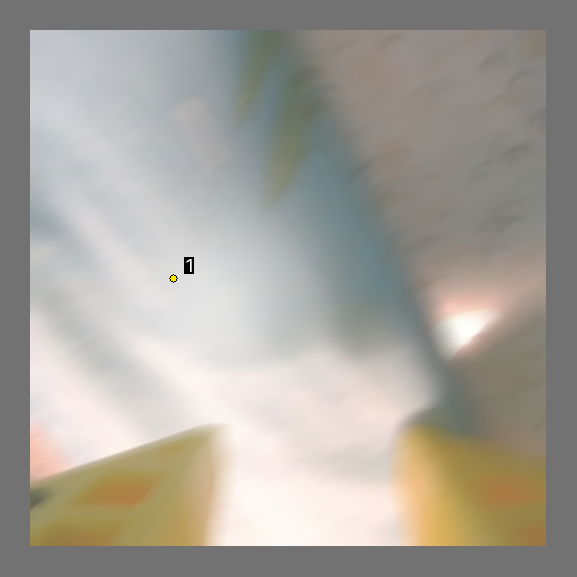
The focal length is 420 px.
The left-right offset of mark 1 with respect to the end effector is 0.035 metres to the left.
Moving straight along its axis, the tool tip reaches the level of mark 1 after 0.030 metres.
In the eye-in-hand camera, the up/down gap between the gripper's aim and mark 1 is 0.027 metres up.
